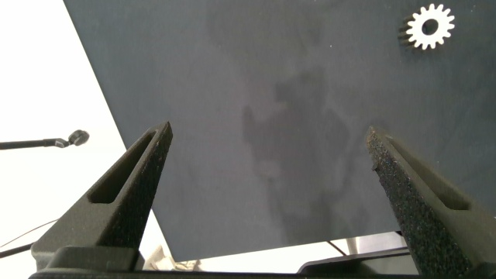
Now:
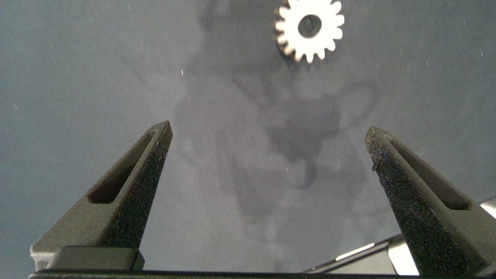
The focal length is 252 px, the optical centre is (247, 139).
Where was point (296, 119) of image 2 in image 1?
[397, 96]
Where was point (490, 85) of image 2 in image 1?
out of view
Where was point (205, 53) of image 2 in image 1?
[350, 37]
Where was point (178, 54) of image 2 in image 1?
[333, 34]
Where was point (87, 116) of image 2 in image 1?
[259, 61]
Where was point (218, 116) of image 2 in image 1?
[343, 81]
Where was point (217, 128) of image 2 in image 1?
[339, 89]
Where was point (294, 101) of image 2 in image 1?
[399, 82]
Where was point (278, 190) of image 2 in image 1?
[367, 150]
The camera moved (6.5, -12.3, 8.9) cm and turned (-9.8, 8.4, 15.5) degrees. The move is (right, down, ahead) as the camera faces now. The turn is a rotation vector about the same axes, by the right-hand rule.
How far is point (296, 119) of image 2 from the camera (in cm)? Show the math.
In image 1: (397, 96)
Lens distortion: small
Without the rotation = (397, 96) rotated by (9.8, -8.4, -15.5) degrees = (336, 21)
Shift in y = 21 - 119 = -98 px
Pixels from centre = 21 - 139 = -118 px
Depth = (focal length · move down - pixels from centre · move ahead) / shift = (252 · (-12.3) - (-118) · 8.9) / (-98) = (-3099.6 - (-1050.2)) / (-98) = -2049.4 / (-98) = 20.9 cm
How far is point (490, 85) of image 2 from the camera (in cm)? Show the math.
In image 1: out of view, so can't triangulate
Depth by eye ≈ 20.1 cm
